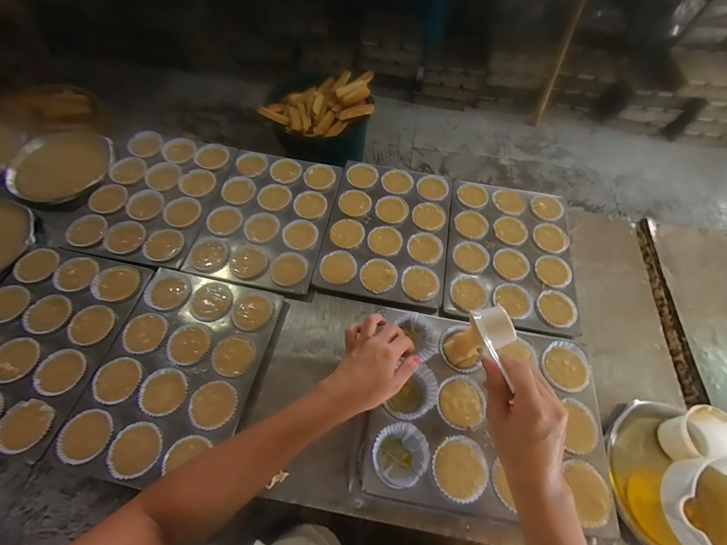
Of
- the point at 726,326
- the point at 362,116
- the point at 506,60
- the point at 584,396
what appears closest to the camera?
the point at 584,396

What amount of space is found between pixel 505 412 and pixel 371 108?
1347 mm

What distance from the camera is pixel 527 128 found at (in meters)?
2.149

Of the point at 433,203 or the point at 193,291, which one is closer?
the point at 193,291

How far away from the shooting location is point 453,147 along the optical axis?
2072 millimetres

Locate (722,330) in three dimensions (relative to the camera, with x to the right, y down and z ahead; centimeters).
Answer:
(66.4, 10.7, 59.8)

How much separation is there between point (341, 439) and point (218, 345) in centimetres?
24.7

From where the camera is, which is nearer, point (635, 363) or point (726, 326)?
point (635, 363)

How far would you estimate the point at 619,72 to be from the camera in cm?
203.2

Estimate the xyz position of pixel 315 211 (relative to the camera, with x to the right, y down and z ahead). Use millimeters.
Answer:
(-99, -125, 664)

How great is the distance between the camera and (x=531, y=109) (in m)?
2.122

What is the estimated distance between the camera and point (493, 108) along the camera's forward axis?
2.198 m

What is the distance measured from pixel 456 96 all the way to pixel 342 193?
1.901 metres

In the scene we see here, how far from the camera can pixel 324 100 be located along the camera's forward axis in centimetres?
138.7

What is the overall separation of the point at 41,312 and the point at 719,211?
9.982 ft

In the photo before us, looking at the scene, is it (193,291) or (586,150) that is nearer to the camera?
(193,291)

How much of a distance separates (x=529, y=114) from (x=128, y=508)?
2.601 metres

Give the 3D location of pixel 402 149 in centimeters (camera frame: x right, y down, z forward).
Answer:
(24.9, -77.5, 203.9)

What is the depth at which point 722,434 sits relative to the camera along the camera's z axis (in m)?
0.458

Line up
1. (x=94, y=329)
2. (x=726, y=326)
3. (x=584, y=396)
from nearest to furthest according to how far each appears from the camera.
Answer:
1. (x=584, y=396)
2. (x=94, y=329)
3. (x=726, y=326)

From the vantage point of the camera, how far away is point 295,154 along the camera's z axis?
52.60 inches

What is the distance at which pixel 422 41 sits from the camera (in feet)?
6.851

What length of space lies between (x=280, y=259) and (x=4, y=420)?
1.481ft
